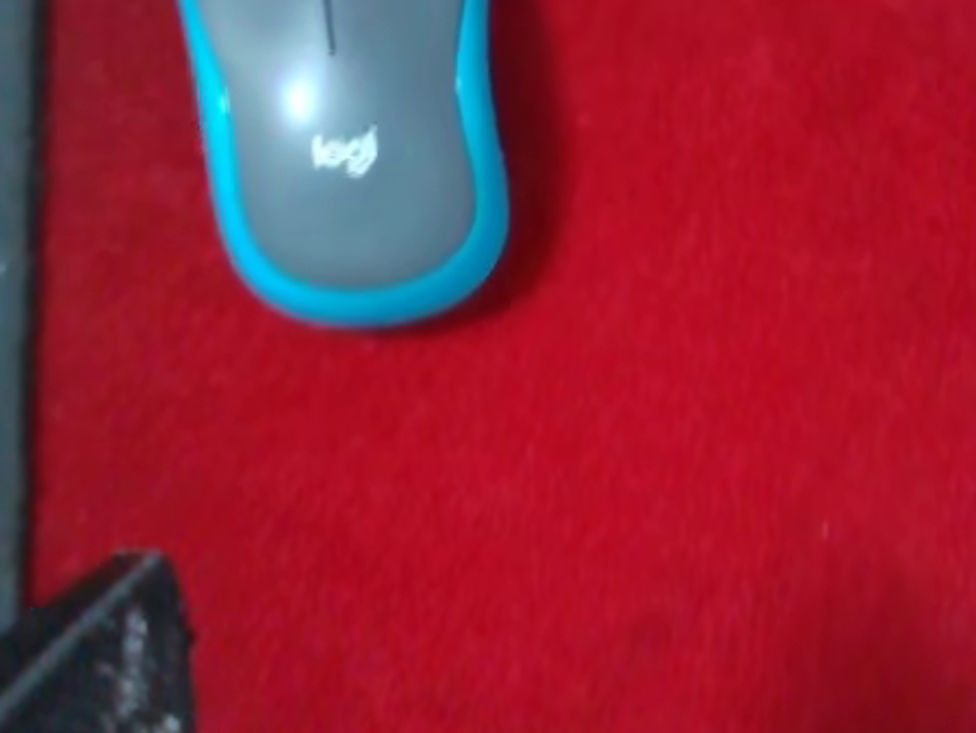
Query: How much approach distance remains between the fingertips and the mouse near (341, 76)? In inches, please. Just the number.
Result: 5.5
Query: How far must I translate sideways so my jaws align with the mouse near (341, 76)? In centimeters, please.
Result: left: 5.6
